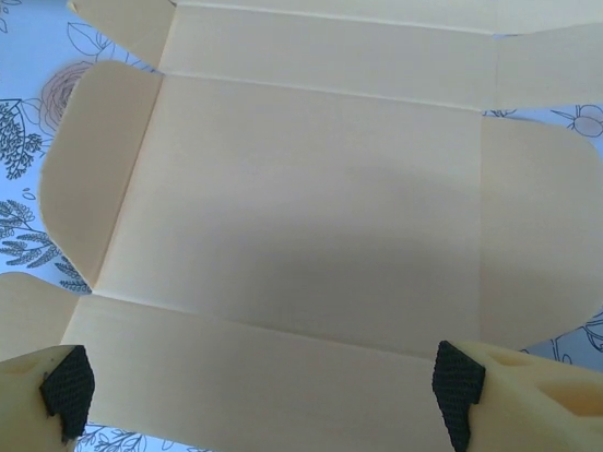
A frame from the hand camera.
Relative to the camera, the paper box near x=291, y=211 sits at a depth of 170 mm.
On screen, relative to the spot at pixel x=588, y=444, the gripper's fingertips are higher.
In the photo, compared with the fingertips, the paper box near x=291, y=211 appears higher.
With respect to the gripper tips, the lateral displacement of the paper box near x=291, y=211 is 12 mm to the right.
